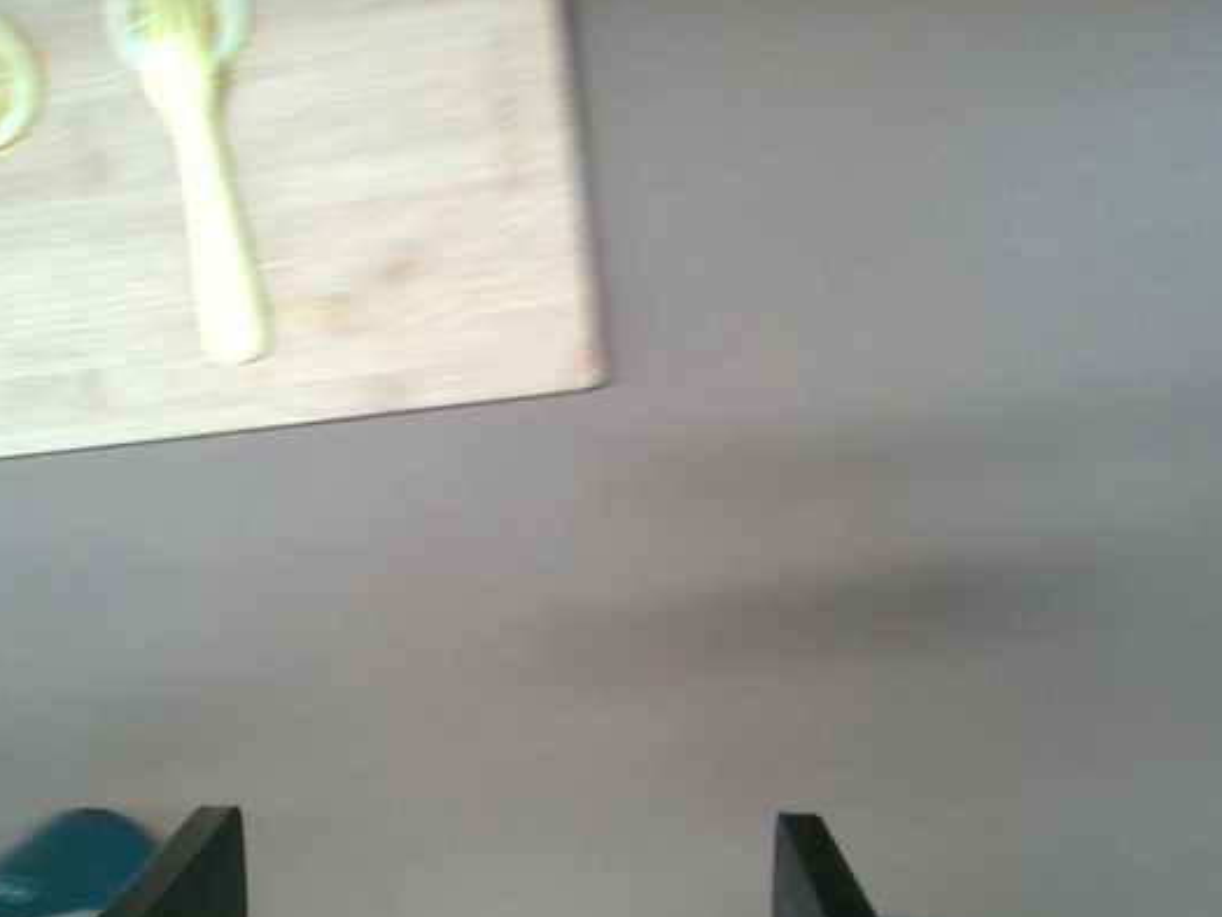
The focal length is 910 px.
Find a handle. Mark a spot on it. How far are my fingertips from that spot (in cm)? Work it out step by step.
Where the fingertips would meet: at (520, 831), depth ≈ 16.4 cm
Handle: at (225, 267), depth ≈ 40.4 cm
Forward = object depth - fingertip depth = 40.4 - 16.4 = 24.0 cm
Right of the fingertips ≈ -14.9 cm
Down from the fingertips ≈ -16.6 cm
Total distance = sqrt(forward^2 + right^2 + down^2) = sqrt(24.0^2 + (-14.9)^2 + (-16.6)^2) = 32.8 cm
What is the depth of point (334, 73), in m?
0.390
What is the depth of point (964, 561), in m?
0.420
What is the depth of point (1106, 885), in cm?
44.4
